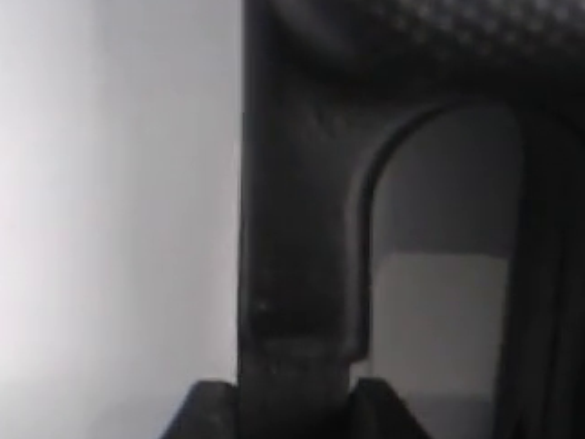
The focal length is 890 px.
Between the point at (220, 48) and the point at (332, 287), which is nearer the lens?
The point at (332, 287), I think.
4 in: is the point at (9, 387) farther than that from the camera?
Yes.
the point at (172, 312) further than 2.7 in from cam
Yes.
From this vantage point, how far off is the point at (185, 57)? Give it in inches.
I'd say 4.9 in.
